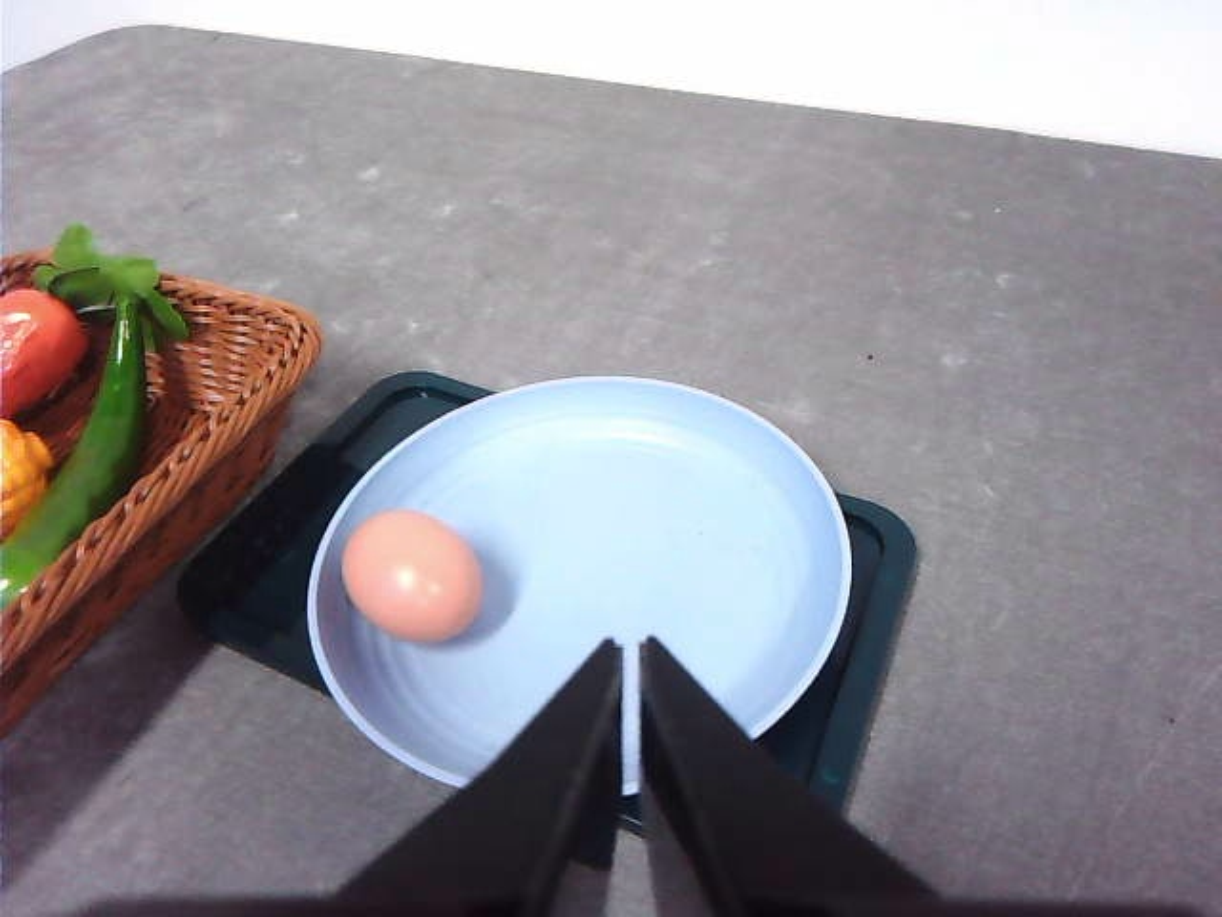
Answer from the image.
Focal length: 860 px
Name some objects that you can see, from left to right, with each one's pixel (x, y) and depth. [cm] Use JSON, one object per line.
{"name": "orange pumpkin", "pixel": [25, 461], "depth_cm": 34.8}
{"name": "red tomato", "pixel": [42, 339], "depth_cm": 38.2}
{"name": "green chili pepper", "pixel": [104, 463], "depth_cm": 35.5}
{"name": "brown wicker basket", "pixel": [218, 398], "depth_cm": 41.3}
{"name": "black tray", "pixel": [247, 587], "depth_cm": 35.0}
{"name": "orange egg", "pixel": [407, 572], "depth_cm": 29.8}
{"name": "light blue plate", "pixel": [627, 511], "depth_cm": 36.6}

